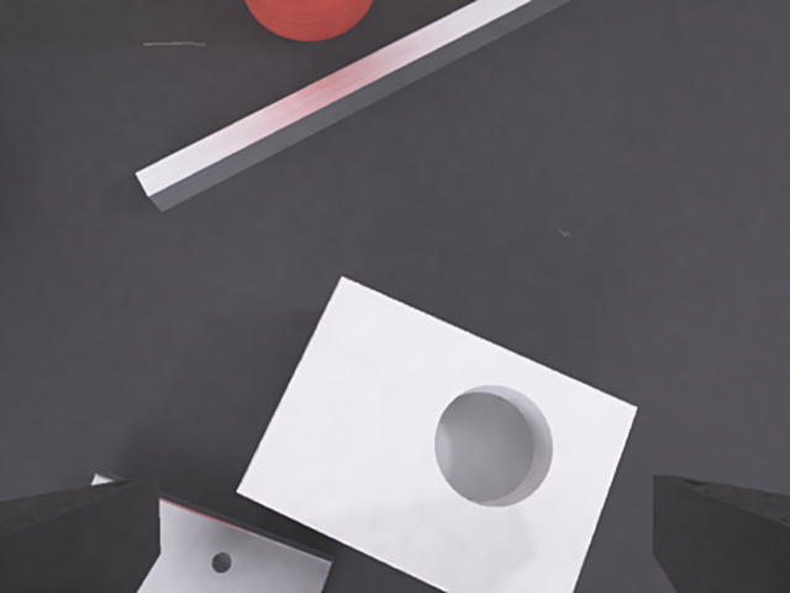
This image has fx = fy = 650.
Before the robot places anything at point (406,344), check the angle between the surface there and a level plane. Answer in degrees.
0°
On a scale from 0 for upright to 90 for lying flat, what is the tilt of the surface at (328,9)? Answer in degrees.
6°
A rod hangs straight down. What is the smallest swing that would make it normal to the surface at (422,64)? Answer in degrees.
90°
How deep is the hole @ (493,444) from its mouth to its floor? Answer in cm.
2 centimeters
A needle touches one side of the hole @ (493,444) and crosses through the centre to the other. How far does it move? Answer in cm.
3 centimeters
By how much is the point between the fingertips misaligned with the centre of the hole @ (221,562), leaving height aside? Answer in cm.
5 centimeters
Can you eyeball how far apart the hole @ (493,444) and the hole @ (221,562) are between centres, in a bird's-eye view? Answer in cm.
8 centimeters
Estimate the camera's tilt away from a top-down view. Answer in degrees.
14°
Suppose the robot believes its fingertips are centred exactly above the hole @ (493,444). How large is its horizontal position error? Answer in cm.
3 centimeters
